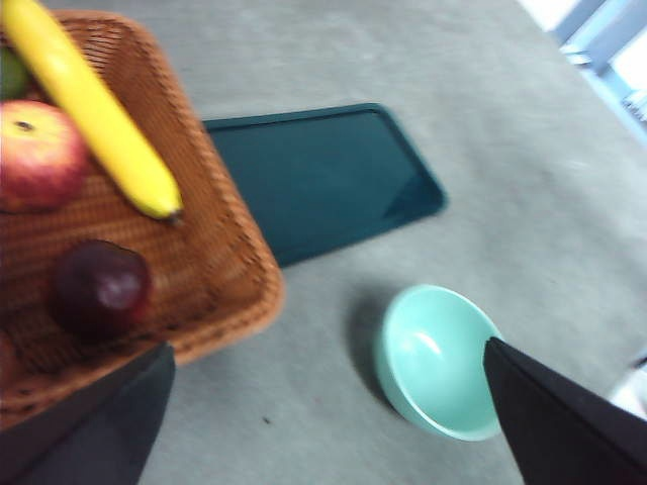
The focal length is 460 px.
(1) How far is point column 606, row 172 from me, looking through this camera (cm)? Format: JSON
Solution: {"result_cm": 75.0}
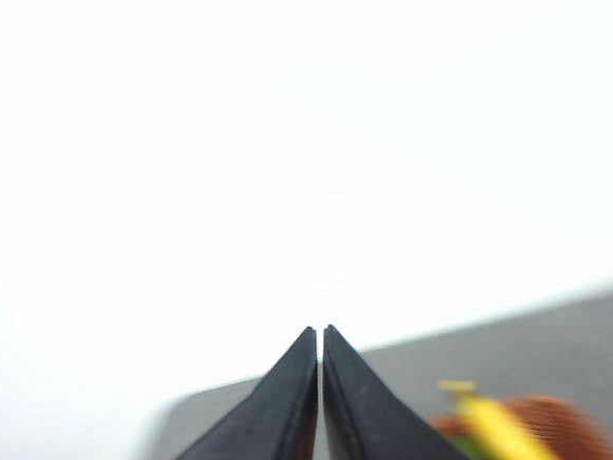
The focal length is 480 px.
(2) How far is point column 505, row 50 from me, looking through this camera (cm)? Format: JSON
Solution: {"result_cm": 69.6}
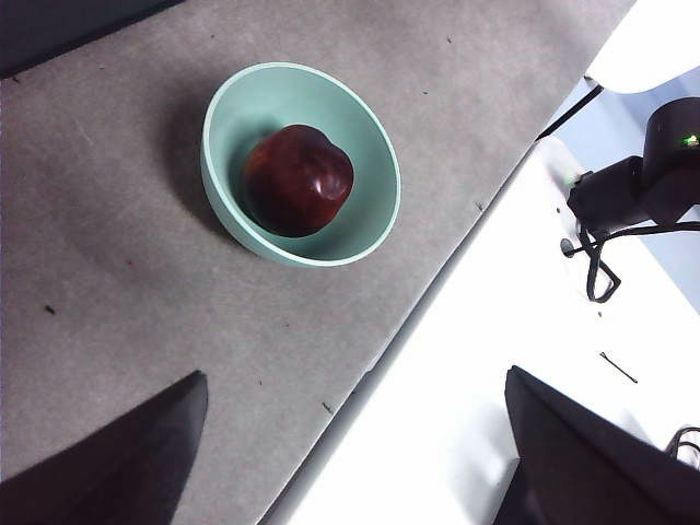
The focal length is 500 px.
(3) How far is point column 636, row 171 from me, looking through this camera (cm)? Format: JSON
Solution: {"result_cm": 42.9}
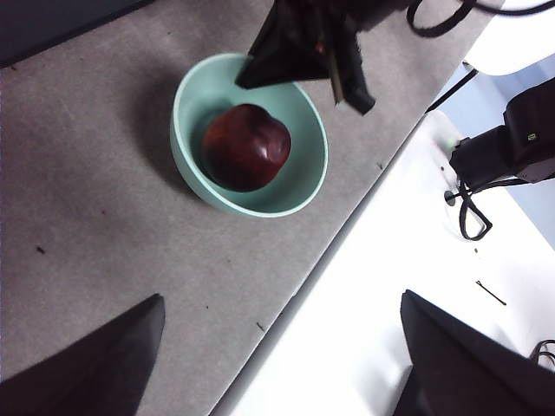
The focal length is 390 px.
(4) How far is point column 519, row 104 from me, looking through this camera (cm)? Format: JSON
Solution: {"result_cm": 40.9}
